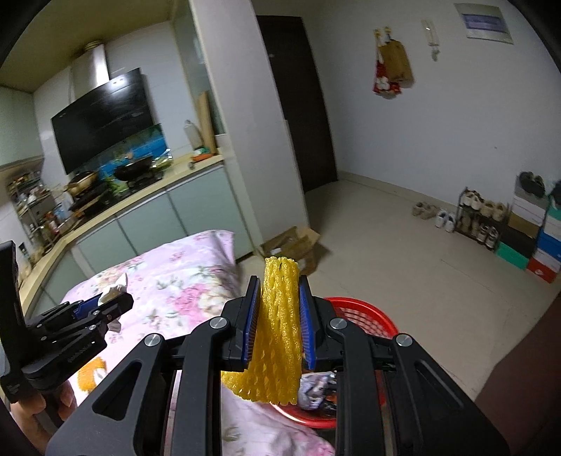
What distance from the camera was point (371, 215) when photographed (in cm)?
167.8

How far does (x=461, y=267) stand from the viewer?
3.161ft

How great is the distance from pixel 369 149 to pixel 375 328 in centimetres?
204.2

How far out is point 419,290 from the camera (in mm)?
968

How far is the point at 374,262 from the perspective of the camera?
1248mm

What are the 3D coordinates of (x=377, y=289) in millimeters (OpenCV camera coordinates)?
(548, 326, 1080)

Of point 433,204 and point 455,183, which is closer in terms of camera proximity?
point 455,183

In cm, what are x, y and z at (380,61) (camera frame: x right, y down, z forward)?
(83.1, -136.8, 120.1)

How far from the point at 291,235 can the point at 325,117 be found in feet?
5.17

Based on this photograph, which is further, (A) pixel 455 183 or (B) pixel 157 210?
(A) pixel 455 183

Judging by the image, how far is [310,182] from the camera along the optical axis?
7.722ft

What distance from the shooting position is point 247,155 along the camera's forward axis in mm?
1025

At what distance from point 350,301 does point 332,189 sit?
6.922ft

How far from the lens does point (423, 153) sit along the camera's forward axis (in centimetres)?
141.7

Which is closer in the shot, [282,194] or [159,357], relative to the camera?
[159,357]

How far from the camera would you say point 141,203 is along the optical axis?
3.523 feet

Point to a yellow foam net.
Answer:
(279, 333)

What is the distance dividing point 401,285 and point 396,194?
1156mm
